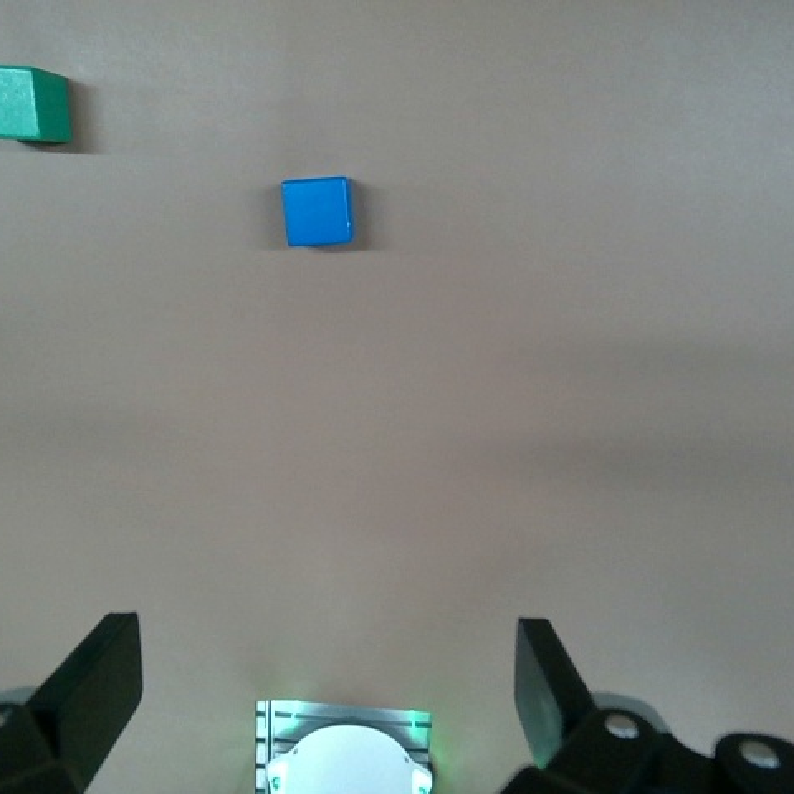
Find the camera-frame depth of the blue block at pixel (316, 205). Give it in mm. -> ~492 mm.
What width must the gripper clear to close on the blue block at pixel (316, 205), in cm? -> ~5.2 cm.
